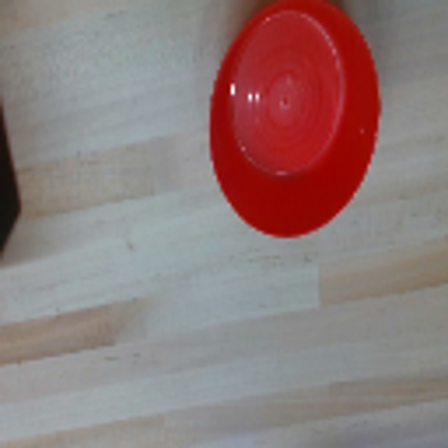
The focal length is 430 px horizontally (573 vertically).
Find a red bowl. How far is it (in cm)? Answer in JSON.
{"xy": [295, 117], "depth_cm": 32.1}
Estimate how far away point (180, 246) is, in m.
0.36
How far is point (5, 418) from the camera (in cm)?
42.2
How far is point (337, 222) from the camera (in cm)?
35.8
